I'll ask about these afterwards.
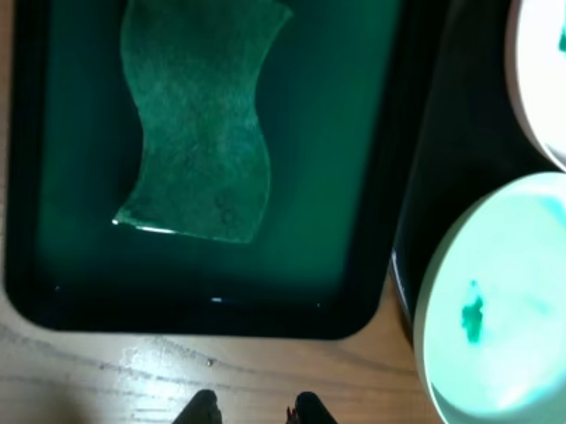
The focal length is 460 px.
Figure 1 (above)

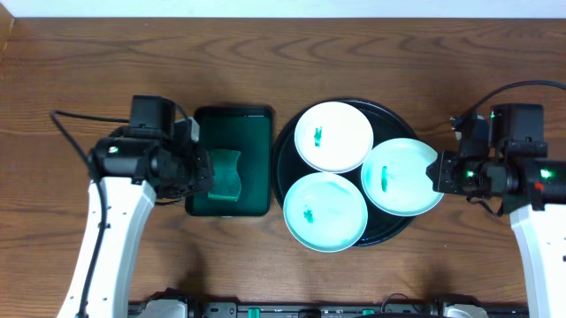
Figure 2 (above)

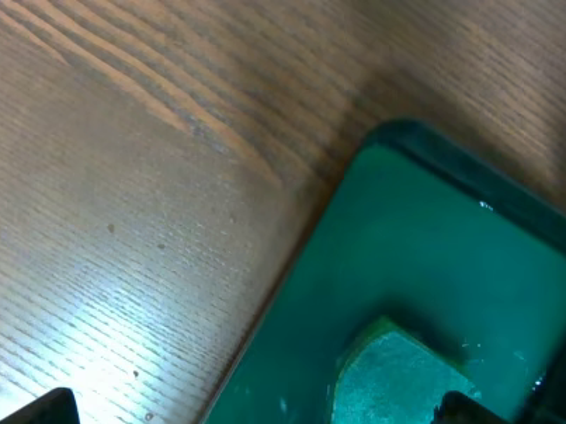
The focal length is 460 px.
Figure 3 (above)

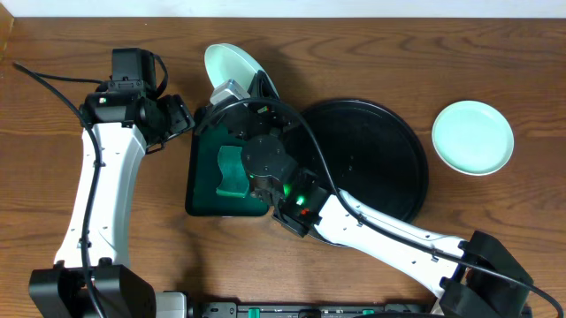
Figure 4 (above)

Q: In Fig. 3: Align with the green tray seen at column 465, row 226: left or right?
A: right
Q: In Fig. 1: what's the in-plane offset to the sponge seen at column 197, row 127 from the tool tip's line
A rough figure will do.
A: left by 27 millimeters / up by 32 millimeters
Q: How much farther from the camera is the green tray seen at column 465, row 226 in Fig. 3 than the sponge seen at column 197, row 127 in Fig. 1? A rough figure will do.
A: 64 millimeters
